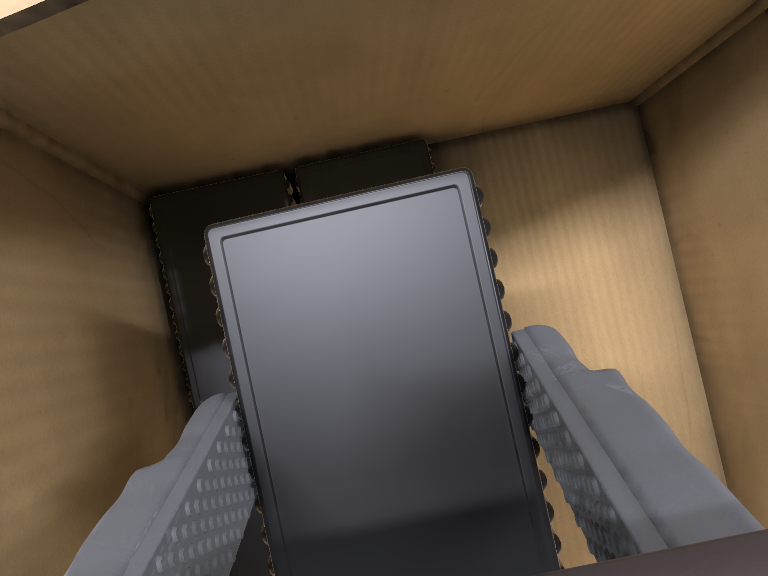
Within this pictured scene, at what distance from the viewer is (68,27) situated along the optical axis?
0.169 m

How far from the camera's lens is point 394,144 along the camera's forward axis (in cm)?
36.4

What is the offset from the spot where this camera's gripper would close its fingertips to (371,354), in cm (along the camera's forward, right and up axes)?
(-1.4, -0.3, 1.4)

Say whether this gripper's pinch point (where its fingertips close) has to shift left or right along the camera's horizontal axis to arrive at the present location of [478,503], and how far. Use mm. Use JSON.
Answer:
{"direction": "right", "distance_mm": 22}

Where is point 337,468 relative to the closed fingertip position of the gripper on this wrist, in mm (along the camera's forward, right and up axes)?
(-14, -11, -13)

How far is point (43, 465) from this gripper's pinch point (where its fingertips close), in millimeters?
96

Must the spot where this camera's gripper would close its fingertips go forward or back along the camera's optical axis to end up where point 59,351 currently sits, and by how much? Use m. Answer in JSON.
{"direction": "forward", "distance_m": 0.037}

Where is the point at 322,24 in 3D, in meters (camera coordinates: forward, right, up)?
(0.200, -0.017, 0.074)

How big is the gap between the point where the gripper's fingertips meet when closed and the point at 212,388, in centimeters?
18.1

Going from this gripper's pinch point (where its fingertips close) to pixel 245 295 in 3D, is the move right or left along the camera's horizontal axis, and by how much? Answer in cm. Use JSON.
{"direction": "left", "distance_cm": 3.4}

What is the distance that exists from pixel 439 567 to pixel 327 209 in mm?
89

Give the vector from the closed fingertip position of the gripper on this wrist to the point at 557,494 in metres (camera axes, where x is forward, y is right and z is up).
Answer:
(0.194, 0.092, -0.080)

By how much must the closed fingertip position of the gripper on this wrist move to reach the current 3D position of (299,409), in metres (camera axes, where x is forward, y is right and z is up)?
(-0.013, -0.020, 0.001)

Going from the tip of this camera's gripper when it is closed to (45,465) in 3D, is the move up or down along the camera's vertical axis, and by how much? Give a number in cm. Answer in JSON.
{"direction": "down", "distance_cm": 1.9}

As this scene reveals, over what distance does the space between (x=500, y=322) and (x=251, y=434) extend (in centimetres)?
6.5

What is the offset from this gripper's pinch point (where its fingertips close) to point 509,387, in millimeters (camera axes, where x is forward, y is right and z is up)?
(-17, 29, 6)

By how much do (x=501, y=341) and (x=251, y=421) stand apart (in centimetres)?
6.3

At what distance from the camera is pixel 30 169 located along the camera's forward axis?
229mm

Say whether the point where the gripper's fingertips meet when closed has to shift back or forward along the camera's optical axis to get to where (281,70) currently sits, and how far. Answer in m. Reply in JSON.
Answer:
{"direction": "forward", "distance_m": 0.044}

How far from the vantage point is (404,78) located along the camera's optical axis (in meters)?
0.263
